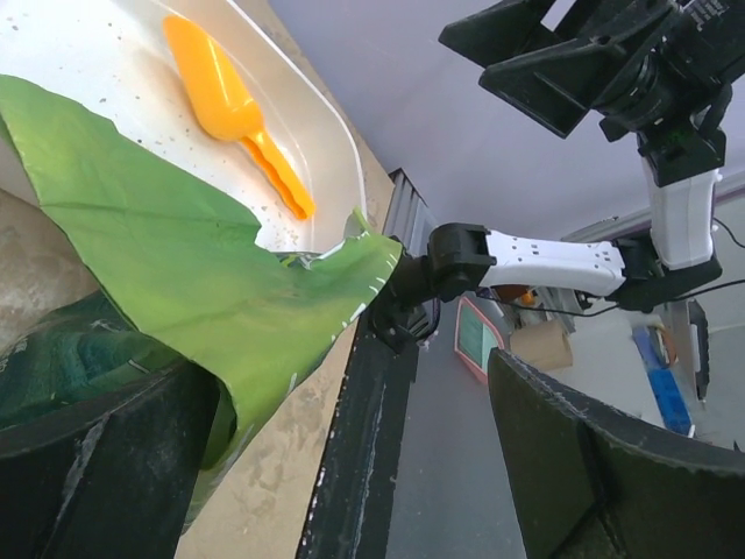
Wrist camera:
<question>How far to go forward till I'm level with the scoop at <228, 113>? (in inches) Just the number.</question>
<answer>12.8</answer>
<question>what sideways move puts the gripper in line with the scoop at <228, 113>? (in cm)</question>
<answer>left: 13.3</answer>
